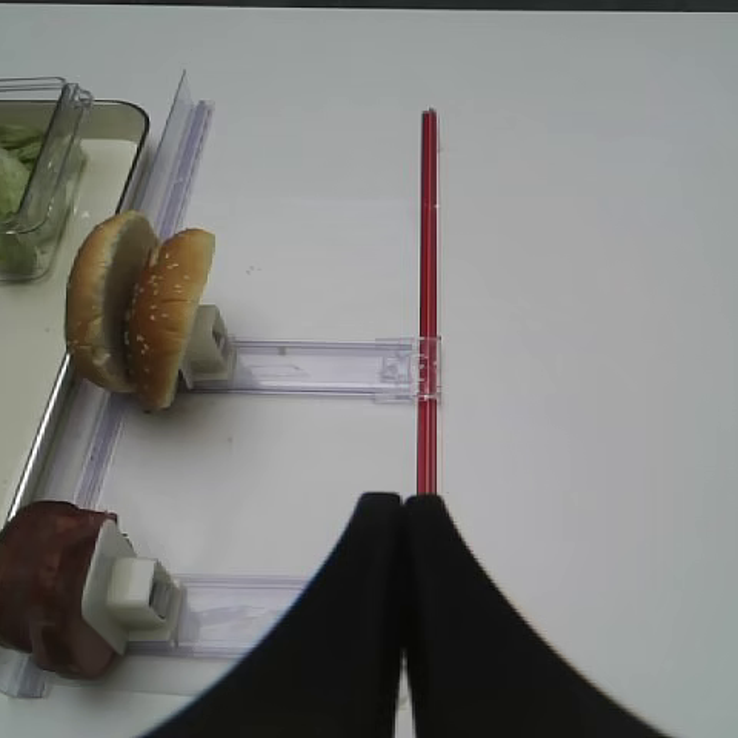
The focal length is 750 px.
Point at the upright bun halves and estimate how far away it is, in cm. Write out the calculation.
Location: (140, 315)
Opposite edges: (141, 402), (186, 229)
Apparent span = √((186 - 141)² + (402 - 229)²) = 179 px
True span ≈ 8.5 cm
Depth = focal length · true span / apparent span = 750 · 8.5 / 179 = 35.6 cm
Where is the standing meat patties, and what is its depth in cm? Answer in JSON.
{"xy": [39, 608], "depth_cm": 27.5}
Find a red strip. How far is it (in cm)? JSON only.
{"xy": [429, 277], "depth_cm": 45.0}
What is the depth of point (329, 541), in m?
0.352
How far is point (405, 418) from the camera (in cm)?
39.2
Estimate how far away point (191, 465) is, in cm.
37.6
